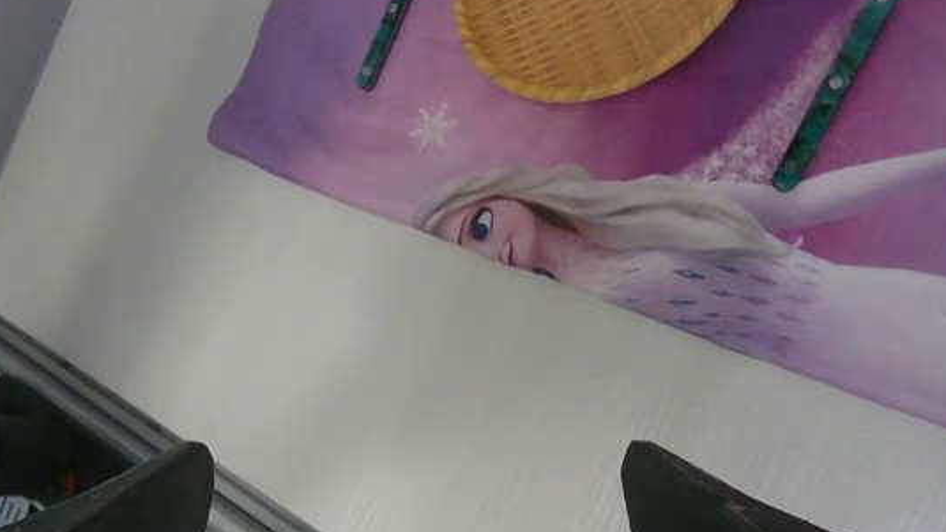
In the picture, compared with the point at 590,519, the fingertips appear higher.
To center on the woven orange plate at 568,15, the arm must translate right.
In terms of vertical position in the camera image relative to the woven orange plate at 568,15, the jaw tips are further down.
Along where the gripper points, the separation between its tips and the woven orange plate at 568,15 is 34.6 centimetres.
